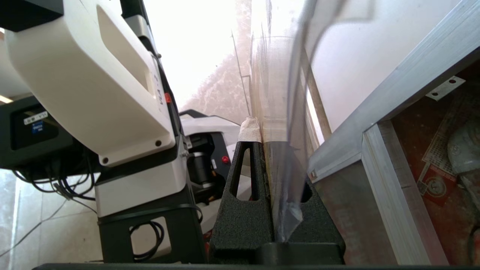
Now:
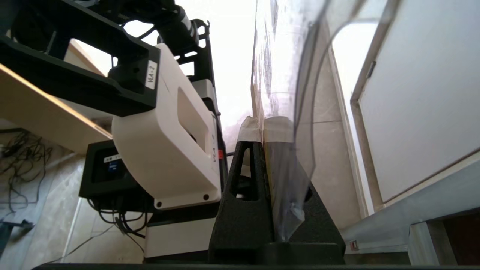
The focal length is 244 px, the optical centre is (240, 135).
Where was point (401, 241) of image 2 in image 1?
[355, 151]
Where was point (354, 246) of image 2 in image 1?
[313, 175]
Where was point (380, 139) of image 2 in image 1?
[327, 77]
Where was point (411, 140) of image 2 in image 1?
[355, 71]
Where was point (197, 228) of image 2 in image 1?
[154, 176]
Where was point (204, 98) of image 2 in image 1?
[140, 37]
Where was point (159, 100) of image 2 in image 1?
[68, 8]
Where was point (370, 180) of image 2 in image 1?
[321, 120]
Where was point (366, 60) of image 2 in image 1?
out of view
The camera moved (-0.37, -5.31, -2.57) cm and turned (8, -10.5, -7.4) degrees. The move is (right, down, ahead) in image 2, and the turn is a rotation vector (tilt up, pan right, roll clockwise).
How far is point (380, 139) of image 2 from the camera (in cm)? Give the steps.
Match in image 1: (327, 77)
Lens distortion: small
With the camera's turn undone = (327, 77) rotated by (-8, 10.5, 7.4) degrees = (384, 124)
Shift in y = 124 - 139 = -15 px
Pixels from centre = 124 - 135 = -11 px
Depth = (focal length × move down - pixels from centre × move ahead) / shift = (244 × (-5.31) - (-11) × (-2.57)) / (-15) = (-1295.64 - 28.27) / (-15) = -1323.91 / (-15) = 88.3 cm
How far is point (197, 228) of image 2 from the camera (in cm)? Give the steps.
Match in image 1: (154, 176)
Lens distortion: small
With the camera's turn undone = (154, 176) rotated by (-8, 10.5, 7.4) degrees = (193, 201)
Shift in y = 201 - 228 = -27 px
Pixels from centre = 201 - 135 = 66 px
Depth = (focal length × move down - pixels from centre × move ahead) / shift = (244 × (-5.31) - 66 × (-2.57)) / (-27) = (-1295.64 - (-169.62)) / (-27) = -1126.02 / (-27) = 41.7 cm
